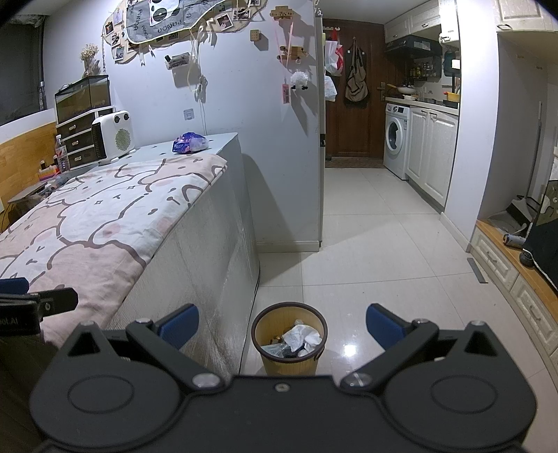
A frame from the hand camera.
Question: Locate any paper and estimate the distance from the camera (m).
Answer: (302, 337), 0.84 m

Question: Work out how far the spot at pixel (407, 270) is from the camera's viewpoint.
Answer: About 1.40 m from the camera.

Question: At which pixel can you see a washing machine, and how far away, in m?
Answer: (396, 139), 2.60 m

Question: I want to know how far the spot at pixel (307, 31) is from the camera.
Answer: I'd estimate 0.94 m.

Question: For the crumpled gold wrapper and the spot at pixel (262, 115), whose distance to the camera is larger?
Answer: I can't spot any crumpled gold wrapper.

